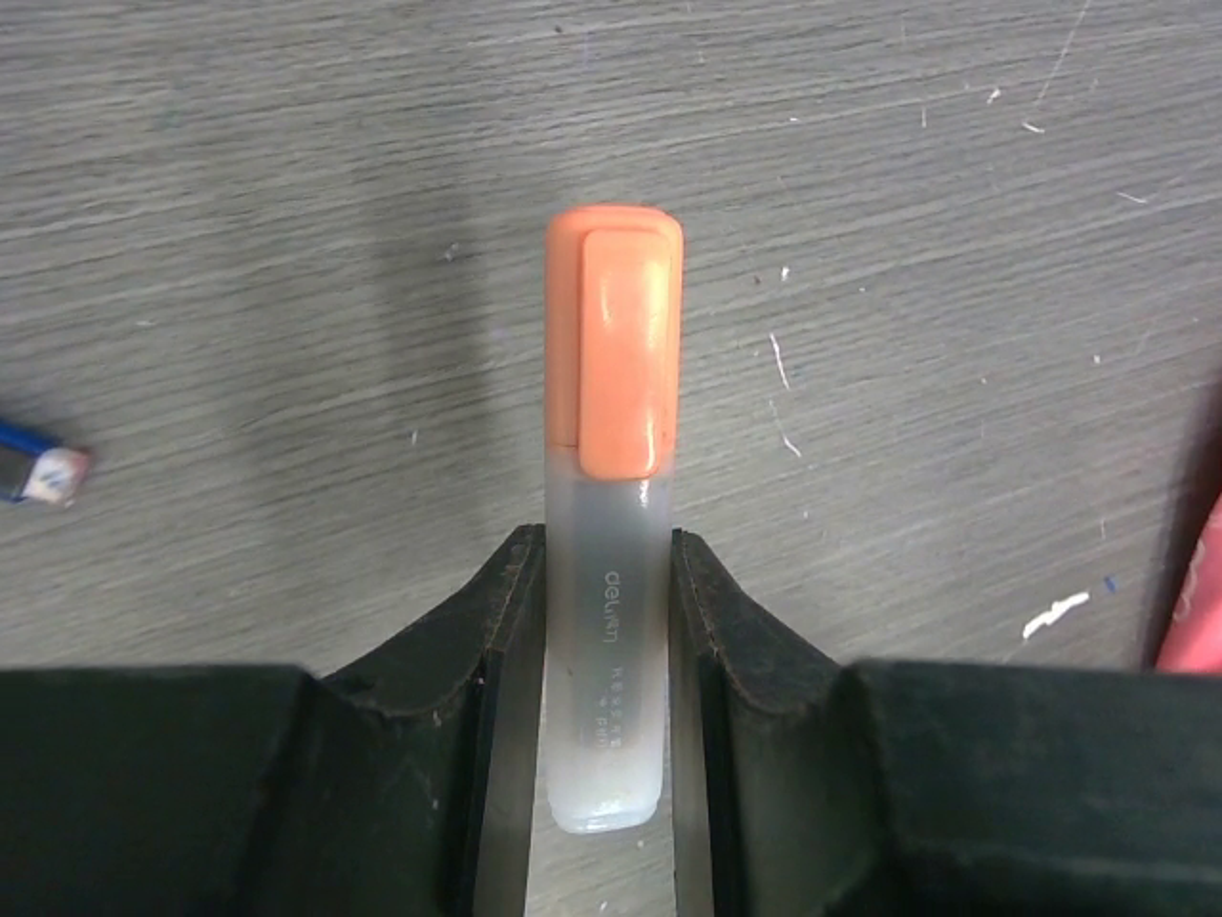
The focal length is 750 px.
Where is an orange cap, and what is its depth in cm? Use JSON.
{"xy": [613, 256], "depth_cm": 11.8}
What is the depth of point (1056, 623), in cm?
27.2
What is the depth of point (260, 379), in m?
0.180
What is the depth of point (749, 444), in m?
0.222
